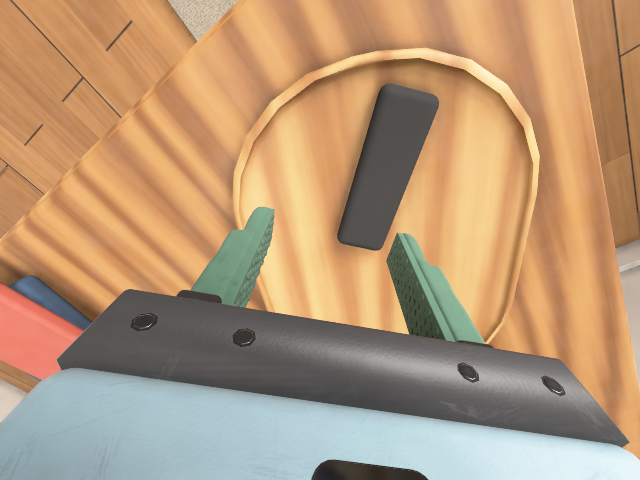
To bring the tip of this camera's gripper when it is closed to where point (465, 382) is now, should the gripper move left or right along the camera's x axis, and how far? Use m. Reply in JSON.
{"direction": "right", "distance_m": 0.024}

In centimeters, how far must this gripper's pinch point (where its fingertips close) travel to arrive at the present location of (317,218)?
13.3

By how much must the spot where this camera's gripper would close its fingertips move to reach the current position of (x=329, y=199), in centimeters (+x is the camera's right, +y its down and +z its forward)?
(0.2, -3.9, 12.1)

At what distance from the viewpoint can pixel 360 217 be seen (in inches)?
10.32

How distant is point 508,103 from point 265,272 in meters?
0.28

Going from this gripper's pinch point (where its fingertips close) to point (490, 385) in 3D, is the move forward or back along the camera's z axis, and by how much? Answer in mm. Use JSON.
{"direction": "back", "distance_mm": 93}

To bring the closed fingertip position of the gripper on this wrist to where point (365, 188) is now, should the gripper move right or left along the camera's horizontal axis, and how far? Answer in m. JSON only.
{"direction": "right", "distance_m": 0.034}

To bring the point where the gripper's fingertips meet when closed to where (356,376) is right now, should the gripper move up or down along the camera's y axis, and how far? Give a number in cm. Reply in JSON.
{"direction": "down", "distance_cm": 3.0}

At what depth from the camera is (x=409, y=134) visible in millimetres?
223

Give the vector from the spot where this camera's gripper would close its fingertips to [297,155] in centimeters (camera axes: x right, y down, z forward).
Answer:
(-2.8, -7.7, 10.0)

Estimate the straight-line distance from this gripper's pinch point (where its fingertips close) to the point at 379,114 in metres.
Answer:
0.12

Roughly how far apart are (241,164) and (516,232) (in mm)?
287

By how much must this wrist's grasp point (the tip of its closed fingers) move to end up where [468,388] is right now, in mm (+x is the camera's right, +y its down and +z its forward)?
(24, 34, -95)

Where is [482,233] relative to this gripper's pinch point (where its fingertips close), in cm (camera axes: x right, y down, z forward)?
(16.5, -0.5, 13.4)

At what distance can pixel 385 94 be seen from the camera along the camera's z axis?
0.21 metres

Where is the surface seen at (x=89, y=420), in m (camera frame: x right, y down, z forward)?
(-0.034, 0.026, 0.040)

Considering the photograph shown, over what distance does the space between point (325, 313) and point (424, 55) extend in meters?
0.29

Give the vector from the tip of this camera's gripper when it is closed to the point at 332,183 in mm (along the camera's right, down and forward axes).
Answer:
(5, -53, 112)

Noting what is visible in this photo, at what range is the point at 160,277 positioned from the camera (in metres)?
0.34

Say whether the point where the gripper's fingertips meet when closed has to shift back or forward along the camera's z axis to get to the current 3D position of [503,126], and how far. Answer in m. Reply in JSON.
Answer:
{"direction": "forward", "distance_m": 0.081}
